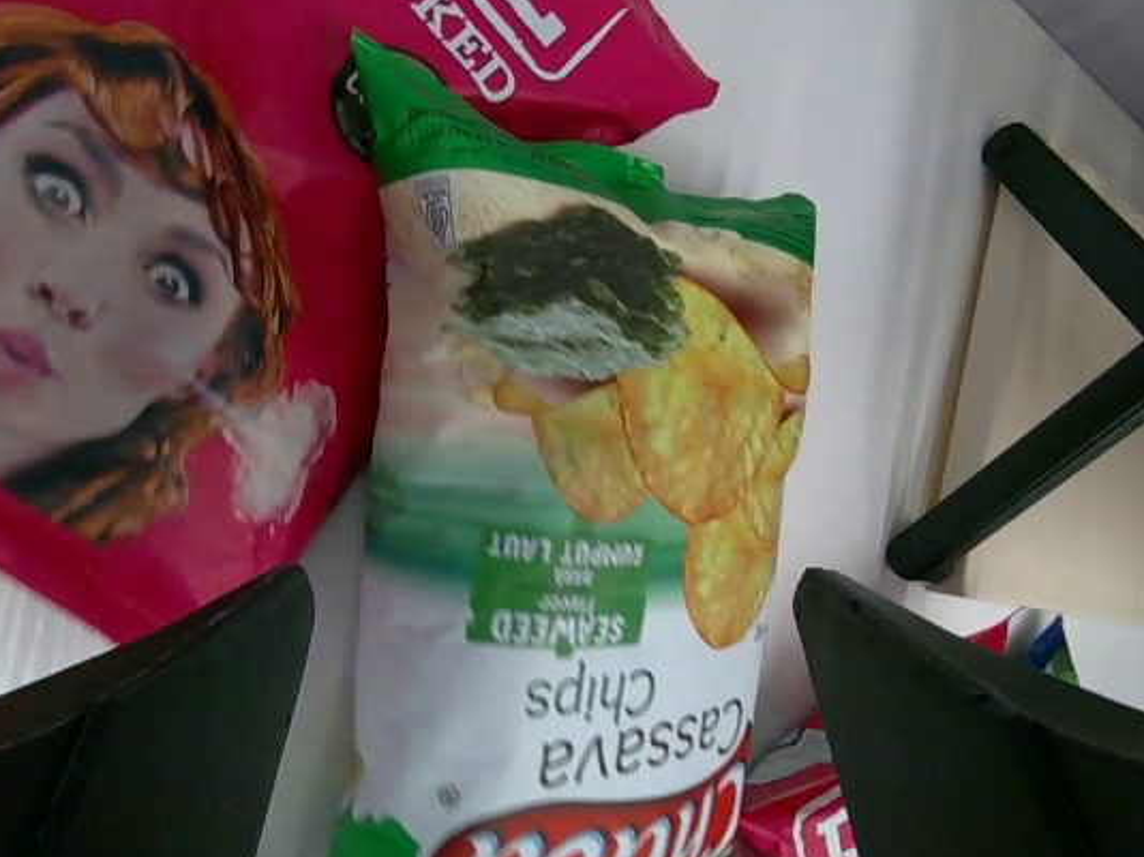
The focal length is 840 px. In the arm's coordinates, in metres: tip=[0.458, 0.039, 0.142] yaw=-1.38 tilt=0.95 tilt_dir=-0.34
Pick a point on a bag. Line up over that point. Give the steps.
Bag: at (573, 523)
Going straight down, the gripper lands at: (378, 530)
Gap right in the image ≈ 0.037 m
Gap up in the image ≈ 0.003 m
Image right, in the arm's axes = (cos(yaw), sin(yaw)) = (cos(-1.38), sin(-1.38)) = (0.190, -0.982)
Image up, in the arm's axes = (-sin(yaw), cos(yaw)) = (0.982, 0.190)
Move = gap right * image right + gap up * image up = 0.037 * (0.190, -0.982) + 0.003 * (0.982, 0.190) = (0.010, -0.036) m
New position = tip + move = (0.458, 0.039) + (0.010, -0.036) = (0.468, 0.003) m
Length of the move = sqrt(0.010^2 + (-0.036)^2) = 0.037 m
Lined up already (within 0.02 m)? 0.037 >= 0.02, so no
